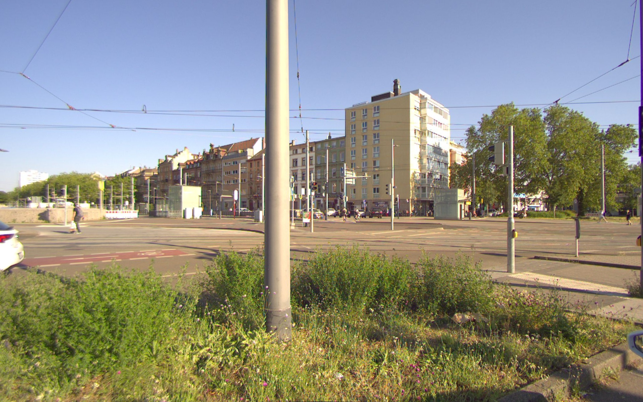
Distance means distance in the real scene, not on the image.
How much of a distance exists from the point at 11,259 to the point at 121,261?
8.14 feet

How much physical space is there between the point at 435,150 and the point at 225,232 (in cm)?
6025

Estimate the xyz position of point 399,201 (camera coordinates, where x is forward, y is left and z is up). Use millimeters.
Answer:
(64213, -14711, 297)

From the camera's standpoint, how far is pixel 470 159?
6161 centimetres

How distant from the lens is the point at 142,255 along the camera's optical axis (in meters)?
10.1

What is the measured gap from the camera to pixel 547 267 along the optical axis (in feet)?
27.6

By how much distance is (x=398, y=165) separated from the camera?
6427 centimetres

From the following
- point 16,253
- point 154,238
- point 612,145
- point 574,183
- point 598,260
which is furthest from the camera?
point 612,145

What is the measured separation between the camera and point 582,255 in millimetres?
9807

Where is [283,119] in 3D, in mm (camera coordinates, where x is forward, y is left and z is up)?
(3568, 441, 876)

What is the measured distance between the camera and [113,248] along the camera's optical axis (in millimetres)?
11626

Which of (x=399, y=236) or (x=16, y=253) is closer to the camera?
(x=16, y=253)

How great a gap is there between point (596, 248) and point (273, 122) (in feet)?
44.4

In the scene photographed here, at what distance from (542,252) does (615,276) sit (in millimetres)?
3292

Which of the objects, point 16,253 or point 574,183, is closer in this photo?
point 16,253

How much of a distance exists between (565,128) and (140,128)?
63462 mm

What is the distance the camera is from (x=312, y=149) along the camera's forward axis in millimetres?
79540

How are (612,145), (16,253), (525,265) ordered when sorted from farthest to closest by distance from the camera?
(612,145)
(525,265)
(16,253)

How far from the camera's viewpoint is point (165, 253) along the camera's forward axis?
1051 centimetres

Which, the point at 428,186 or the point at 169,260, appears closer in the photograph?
the point at 169,260

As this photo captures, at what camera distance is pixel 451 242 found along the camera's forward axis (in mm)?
14068

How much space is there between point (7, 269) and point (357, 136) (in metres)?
67.4

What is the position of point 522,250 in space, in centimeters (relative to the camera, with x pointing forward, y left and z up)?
(1151, -692, -157)
